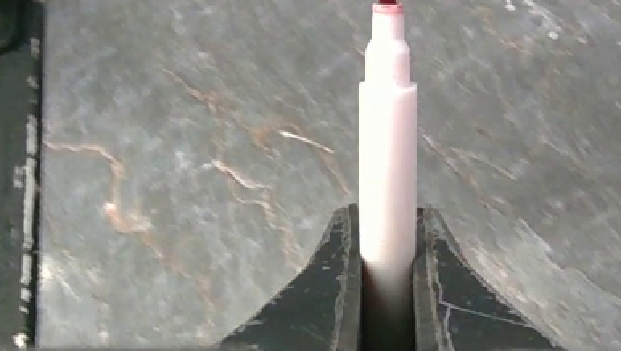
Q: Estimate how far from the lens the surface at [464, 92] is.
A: 348 mm
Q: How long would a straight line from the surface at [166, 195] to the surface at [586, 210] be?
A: 219 mm
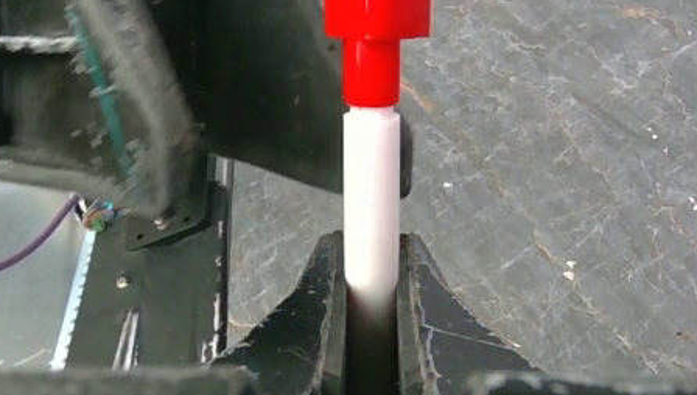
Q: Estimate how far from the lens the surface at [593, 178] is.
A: 397 mm
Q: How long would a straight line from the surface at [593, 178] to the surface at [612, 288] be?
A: 80 mm
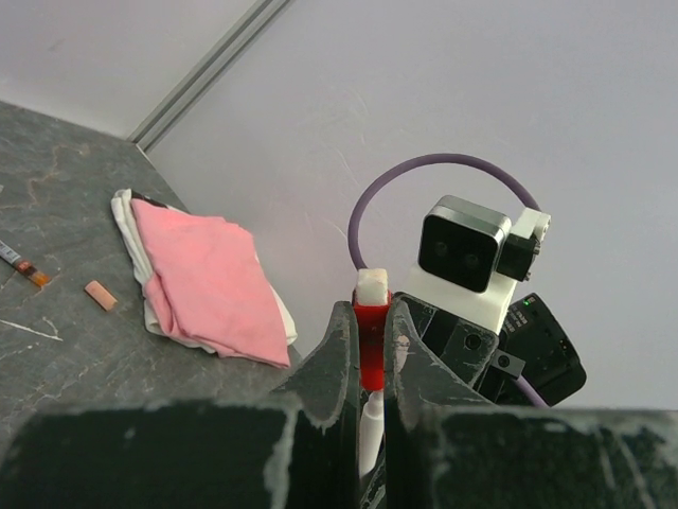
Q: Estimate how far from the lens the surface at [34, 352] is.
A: 375 mm
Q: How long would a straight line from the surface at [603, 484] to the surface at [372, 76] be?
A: 747 mm
